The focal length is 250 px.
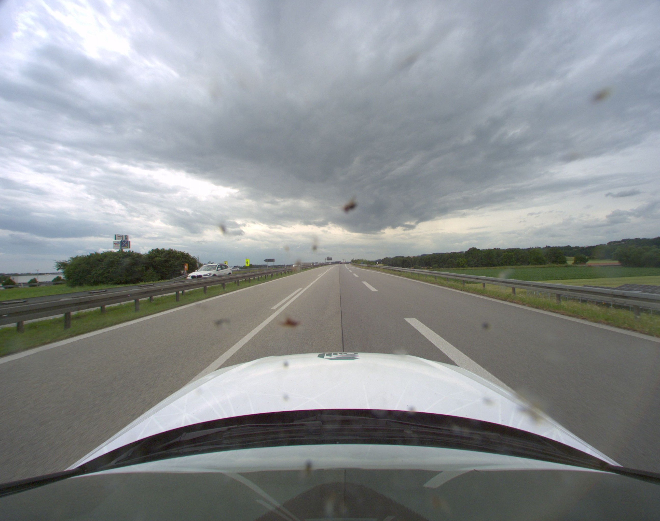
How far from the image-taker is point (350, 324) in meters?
5.84

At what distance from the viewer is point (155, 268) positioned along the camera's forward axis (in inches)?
1677

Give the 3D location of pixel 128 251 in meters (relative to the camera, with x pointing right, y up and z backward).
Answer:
(-32.44, 1.12, -38.93)

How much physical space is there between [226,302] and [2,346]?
5286 millimetres

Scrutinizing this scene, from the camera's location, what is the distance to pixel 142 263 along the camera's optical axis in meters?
41.0

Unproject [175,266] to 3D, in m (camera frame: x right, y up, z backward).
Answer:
(-28.29, -1.35, -44.01)

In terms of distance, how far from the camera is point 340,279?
20677mm

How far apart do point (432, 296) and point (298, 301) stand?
550 centimetres

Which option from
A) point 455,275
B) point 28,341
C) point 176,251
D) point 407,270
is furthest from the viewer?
point 176,251

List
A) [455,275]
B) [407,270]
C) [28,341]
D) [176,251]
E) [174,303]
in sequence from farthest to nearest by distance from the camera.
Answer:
[176,251] → [407,270] → [455,275] → [174,303] → [28,341]

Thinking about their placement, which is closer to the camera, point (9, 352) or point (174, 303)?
point (9, 352)

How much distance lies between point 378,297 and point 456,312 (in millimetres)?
3652

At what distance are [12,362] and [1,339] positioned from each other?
2.34 meters

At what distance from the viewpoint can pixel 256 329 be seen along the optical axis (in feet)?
18.5

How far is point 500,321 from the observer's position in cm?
600

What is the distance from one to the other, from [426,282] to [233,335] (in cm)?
1420

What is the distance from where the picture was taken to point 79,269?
36.4m

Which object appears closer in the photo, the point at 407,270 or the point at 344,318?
the point at 344,318

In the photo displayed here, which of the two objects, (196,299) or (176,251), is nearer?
(196,299)

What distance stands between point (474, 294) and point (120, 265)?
4700 centimetres

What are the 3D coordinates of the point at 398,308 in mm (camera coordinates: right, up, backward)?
(2008, -1535, -7794)

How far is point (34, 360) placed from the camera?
3936 mm

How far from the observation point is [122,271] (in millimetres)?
37852
